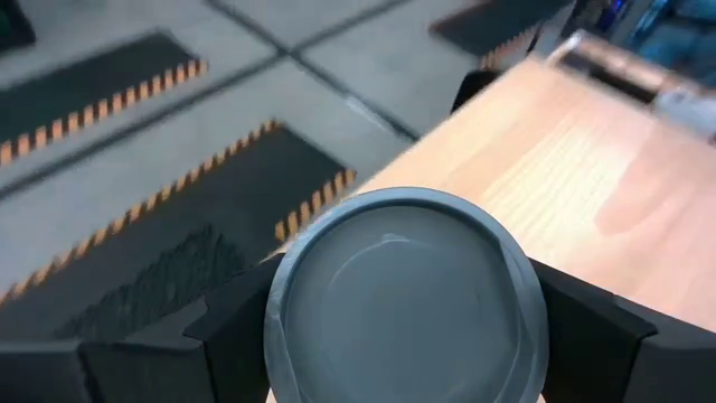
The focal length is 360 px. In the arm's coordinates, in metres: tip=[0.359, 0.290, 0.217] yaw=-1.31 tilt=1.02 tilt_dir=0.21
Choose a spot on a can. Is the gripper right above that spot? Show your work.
Can: at (410, 297)
Where the gripper would land: (394, 268)
Error right in the image ≈ 0.001 m
Error up in the image ≈ -0.017 m
Image right, in the arm's axes = (cos(yaw), sin(yaw)) = (cos(-1.31), sin(-1.31)) = (0.258, -0.966)
Image up, in the arm's axes = (-sin(yaw), cos(yaw)) = (0.966, 0.258)
Move = error right * image right + error up * image up = 0.001 * (0.258, -0.966) + (-0.017) * (0.966, 0.258) = (-0.016, -0.005) m
Goal = tip + move = (0.359, 0.290) + (-0.016, -0.005) = (0.343, 0.285) m
Length of the move = sqrt((-0.016)^2 + (-0.005)^2) = 0.017 m
Lined up (within 0.02 m)? 0.017 < 0.02, so yes
